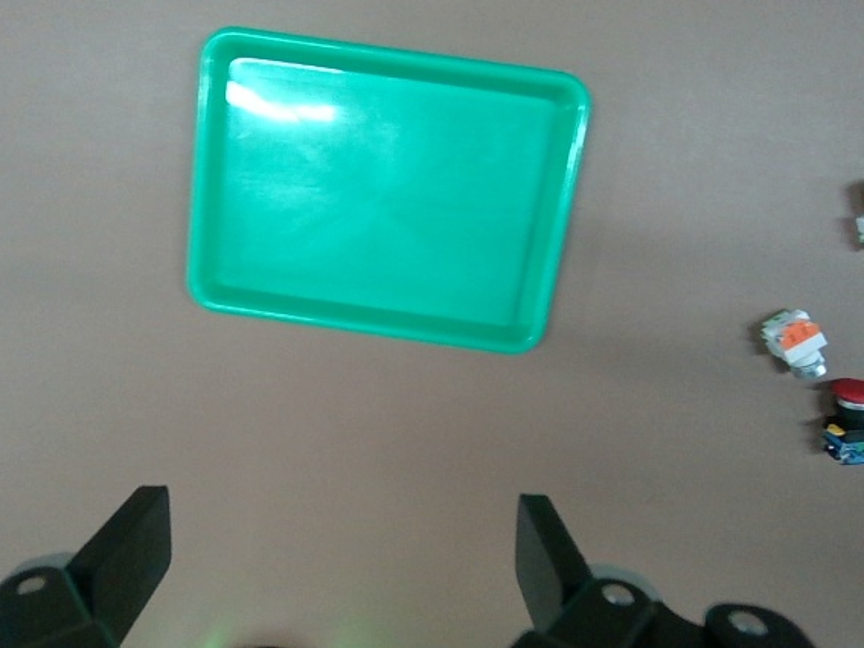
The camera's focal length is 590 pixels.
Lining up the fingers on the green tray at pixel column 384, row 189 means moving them 1.3 cm right and 13.4 cm up.
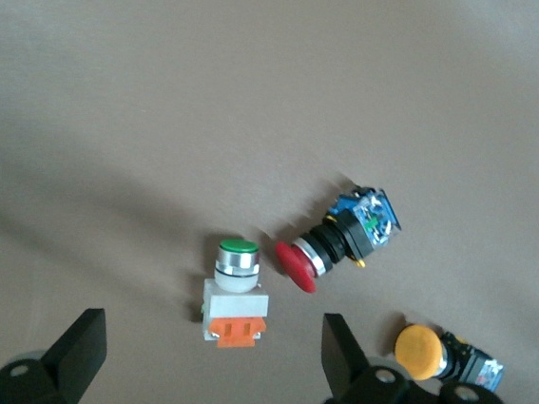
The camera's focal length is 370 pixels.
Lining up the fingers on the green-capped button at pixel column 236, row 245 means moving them 0.9 cm right and 2.5 cm up.
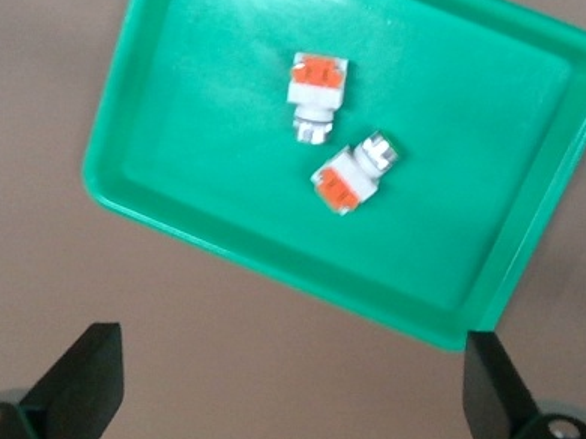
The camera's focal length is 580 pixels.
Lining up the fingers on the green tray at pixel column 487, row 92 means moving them 12.4 cm right and 7.6 cm up.
